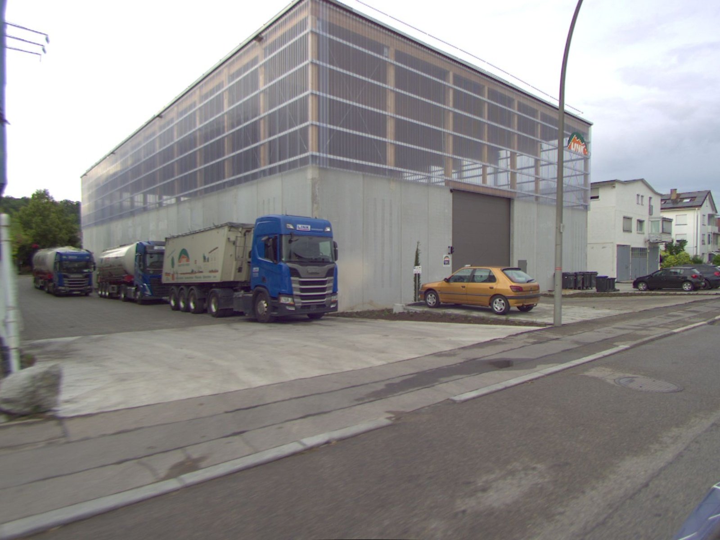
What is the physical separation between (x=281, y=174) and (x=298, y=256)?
4.54 meters

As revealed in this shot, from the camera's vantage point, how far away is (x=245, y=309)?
1623 cm

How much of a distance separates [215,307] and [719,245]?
78690 mm

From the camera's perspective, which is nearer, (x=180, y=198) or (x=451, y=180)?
(x=451, y=180)

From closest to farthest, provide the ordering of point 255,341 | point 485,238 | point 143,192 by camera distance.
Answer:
point 255,341
point 485,238
point 143,192

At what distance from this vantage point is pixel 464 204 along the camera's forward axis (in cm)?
2504

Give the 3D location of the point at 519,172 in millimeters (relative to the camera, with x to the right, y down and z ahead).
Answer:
(10116, -5947, 27912)

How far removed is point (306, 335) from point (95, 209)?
50.6m

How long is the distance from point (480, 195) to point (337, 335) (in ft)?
60.3

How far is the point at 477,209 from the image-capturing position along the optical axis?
1018 inches

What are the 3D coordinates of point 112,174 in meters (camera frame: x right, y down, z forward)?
(-24.51, -9.08, 44.74)

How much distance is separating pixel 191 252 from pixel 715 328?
18935mm

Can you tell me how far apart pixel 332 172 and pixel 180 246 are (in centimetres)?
824

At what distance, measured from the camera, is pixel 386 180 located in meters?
20.7

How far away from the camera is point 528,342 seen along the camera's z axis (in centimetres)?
866

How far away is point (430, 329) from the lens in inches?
422

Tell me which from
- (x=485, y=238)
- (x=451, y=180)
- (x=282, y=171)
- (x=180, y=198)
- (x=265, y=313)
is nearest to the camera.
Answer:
(x=265, y=313)

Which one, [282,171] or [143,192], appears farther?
[143,192]

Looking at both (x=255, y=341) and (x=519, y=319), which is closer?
(x=255, y=341)

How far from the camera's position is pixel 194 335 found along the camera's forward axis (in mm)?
11687

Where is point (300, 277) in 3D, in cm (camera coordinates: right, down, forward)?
(-196, 24, 1479)

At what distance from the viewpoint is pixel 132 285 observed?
2915cm

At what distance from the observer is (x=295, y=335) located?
34.9 ft
